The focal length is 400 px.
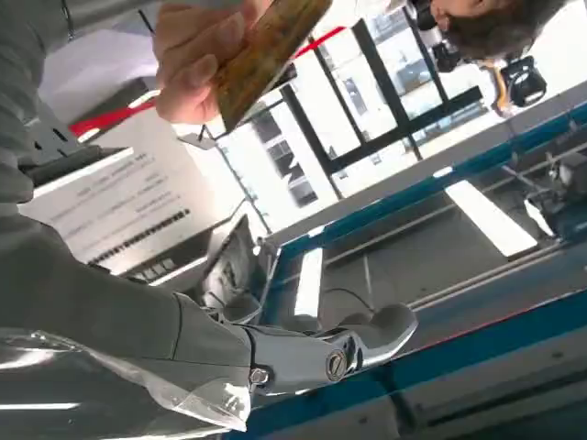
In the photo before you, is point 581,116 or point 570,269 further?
point 581,116

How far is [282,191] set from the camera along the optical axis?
5.102 m

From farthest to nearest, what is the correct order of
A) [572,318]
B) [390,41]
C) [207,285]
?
[390,41]
[207,285]
[572,318]

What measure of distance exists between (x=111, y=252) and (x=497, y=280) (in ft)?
14.663

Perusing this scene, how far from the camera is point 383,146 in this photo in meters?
4.806

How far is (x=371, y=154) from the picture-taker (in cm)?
487.1

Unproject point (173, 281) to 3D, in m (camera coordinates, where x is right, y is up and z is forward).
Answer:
(-1.556, -0.806, 5.160)

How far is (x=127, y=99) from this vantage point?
4.519 m

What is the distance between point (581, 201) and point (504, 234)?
2.301 feet

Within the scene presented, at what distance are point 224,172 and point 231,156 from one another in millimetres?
225

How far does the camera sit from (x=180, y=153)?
479.2 centimetres

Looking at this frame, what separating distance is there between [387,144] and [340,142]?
56.2cm

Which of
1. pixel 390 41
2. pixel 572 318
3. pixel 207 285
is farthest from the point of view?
pixel 390 41

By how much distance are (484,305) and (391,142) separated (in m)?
3.006

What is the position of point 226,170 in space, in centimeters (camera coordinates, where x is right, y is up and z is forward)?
(-84.2, 61.2, 497.7)

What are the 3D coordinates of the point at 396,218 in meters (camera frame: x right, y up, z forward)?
(1.001, 0.012, 3.851)

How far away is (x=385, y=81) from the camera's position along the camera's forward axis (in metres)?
4.554

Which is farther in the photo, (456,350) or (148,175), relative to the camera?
(148,175)

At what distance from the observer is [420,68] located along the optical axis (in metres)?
4.497

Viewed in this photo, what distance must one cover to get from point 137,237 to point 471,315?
13.425 feet

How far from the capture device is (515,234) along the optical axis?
8.002ft

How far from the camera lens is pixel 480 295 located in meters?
2.097

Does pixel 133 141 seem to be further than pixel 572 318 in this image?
Yes
